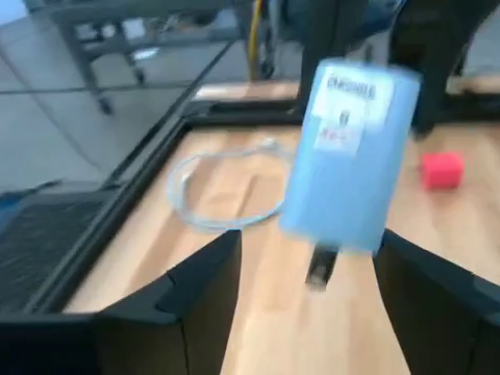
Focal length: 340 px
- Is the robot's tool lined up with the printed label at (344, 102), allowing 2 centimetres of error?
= no
